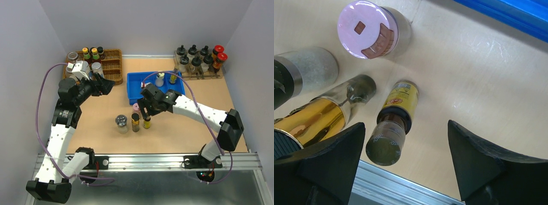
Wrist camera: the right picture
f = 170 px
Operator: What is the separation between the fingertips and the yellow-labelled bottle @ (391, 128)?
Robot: 0.015m
